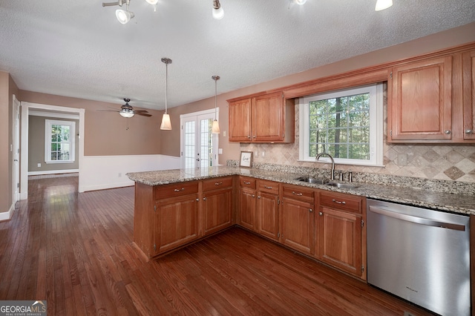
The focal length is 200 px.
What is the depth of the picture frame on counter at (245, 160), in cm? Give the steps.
Endpoints: (246, 151), (246, 167)
Actual size ≈ 31.5 cm
Size in pixels = 167 − 151 = 16 px
Distance = focal length × actual size ÷ size in pixels = 200 × 31.5 ÷ 16 = 393.8 cm
